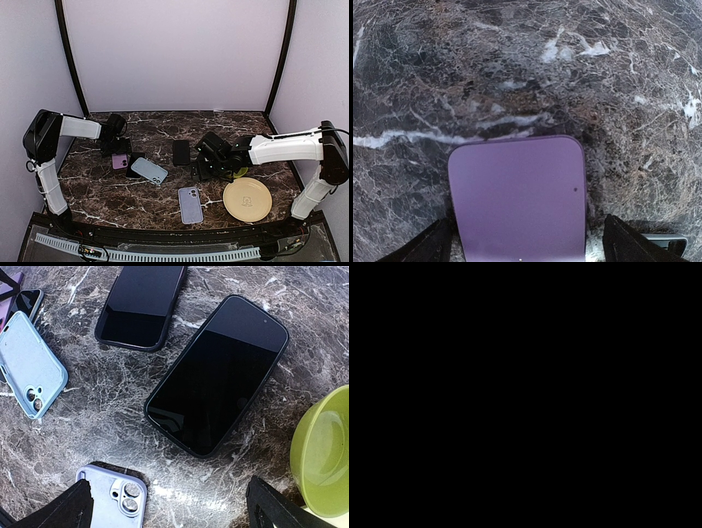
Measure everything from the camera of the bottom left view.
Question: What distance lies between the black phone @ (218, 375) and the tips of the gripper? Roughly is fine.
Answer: 103 mm

